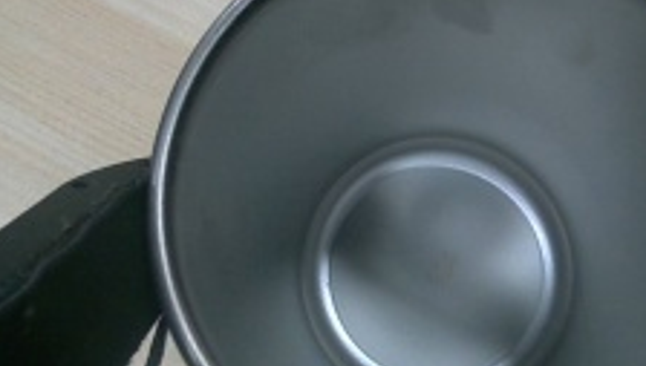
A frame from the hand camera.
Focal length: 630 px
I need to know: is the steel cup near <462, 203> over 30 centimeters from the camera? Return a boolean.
false
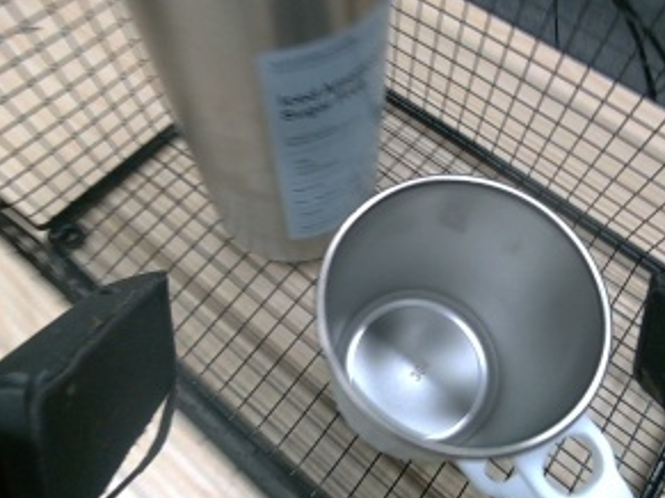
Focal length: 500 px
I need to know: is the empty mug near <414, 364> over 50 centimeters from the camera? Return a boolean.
false
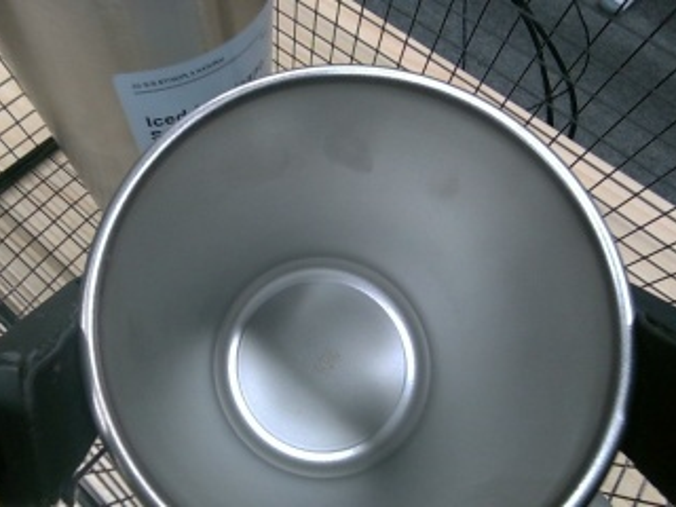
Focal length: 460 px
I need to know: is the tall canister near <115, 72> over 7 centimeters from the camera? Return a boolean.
true
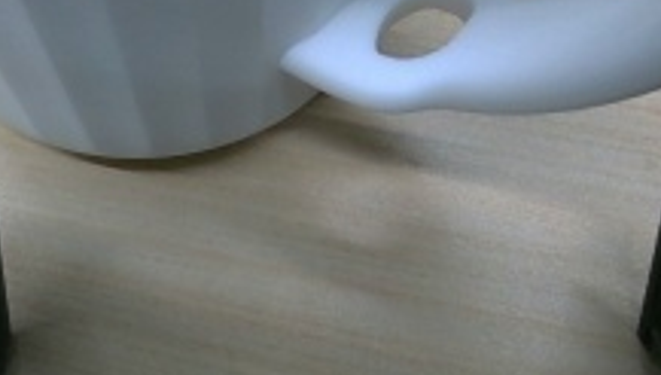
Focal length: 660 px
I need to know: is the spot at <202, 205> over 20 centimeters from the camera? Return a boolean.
false
